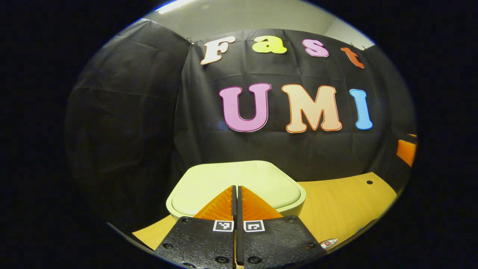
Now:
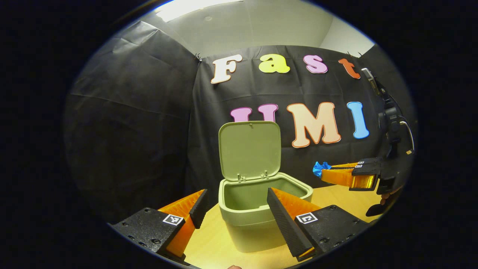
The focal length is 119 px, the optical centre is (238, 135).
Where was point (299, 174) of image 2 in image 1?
[293, 164]
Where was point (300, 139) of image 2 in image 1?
[295, 123]
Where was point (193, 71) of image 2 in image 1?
[183, 53]
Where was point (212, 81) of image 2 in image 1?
[202, 62]
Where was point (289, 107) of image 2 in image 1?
[284, 88]
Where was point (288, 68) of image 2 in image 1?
[285, 49]
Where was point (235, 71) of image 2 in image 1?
[227, 51]
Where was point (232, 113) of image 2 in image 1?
[221, 93]
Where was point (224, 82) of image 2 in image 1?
[215, 62]
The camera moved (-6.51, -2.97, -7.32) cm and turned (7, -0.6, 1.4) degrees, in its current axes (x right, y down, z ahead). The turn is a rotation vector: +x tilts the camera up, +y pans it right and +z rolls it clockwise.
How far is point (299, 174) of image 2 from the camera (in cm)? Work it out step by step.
In image 1: (293, 164)
Lens distortion: too large to triangulate
Depth ~ 65.6 cm
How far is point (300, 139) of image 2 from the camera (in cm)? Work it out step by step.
In image 1: (295, 123)
Lens distortion: too large to triangulate
Depth ~ 65.6 cm
